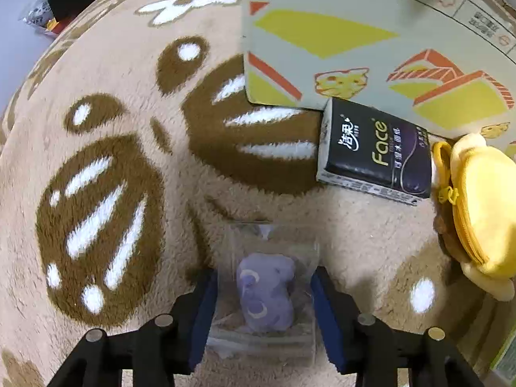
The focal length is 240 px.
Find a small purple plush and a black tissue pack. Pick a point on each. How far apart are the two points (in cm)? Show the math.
Small purple plush: pixel (264, 276), depth ≈ 11.2 cm
Black tissue pack: pixel (372, 151), depth ≈ 11.0 cm
Difference across the image ≈ 8.0 cm
Depth difference = 11.2 − 11.0 = 0.2 cm
Straight-line distance = √(difference across the image² + depth difference²) = √(8.0² + 0.2²) = 8.0 cm
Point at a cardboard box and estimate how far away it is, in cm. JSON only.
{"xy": [389, 31], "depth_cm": 7.0}
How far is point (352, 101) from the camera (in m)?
0.119
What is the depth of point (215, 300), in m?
0.107
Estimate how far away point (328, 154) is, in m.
0.110
